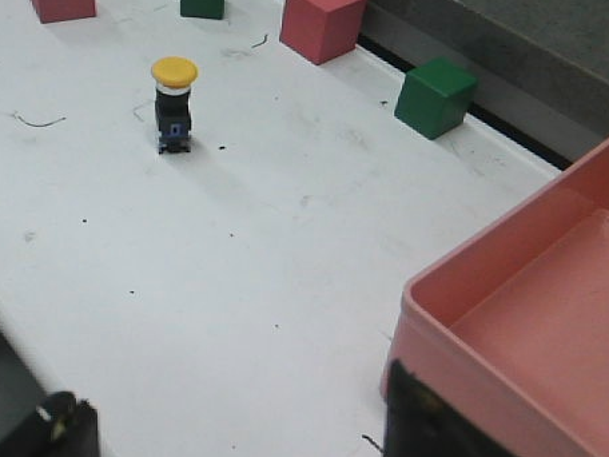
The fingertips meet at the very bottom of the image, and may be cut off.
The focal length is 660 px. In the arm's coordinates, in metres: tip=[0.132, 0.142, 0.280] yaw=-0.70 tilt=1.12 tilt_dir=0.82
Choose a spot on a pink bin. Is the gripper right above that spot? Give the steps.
Pink bin: at (526, 329)
Spot straight below the gripper: below the picture
Offset right in the picture ~ 0.239 m
Offset up in the picture ~ 0.234 m
Picture right, in the arm's axes = (cos(yaw), sin(yaw)) = (cos(-0.70), sin(-0.70)) = (0.765, -0.644)
Picture up, in the arm's axes = (-sin(yaw), cos(yaw)) = (0.644, 0.765)
Move = offset right * picture right + offset up * picture up = 0.239 * (0.765, -0.644) + 0.234 * (0.644, 0.765) = (0.334, 0.025) m
Target = tip + move = (0.132, 0.142) + (0.334, 0.025) = (0.466, 0.167) m
Distance to move = sqrt(0.334**2 + 0.025**2) = 0.335 m
Lined up (within 0.02 m)? 0.335 >= 0.02, so no
